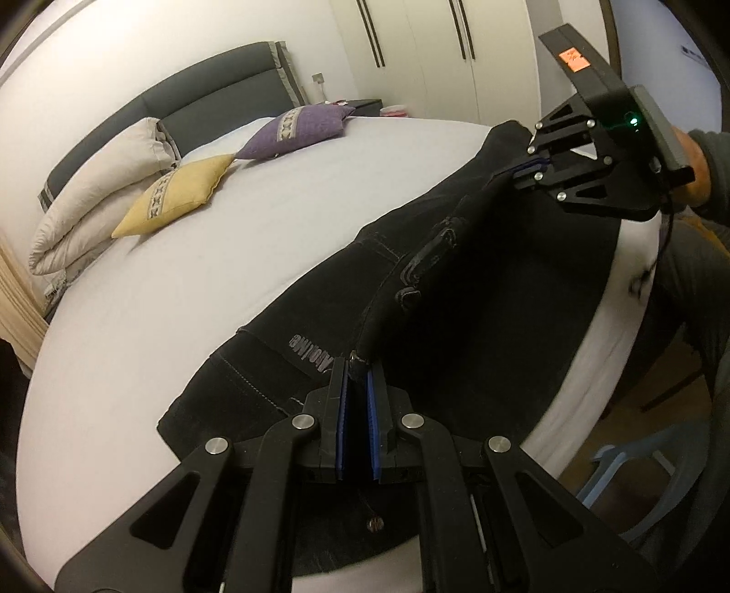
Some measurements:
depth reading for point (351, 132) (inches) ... 40
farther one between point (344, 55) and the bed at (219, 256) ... point (344, 55)
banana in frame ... N
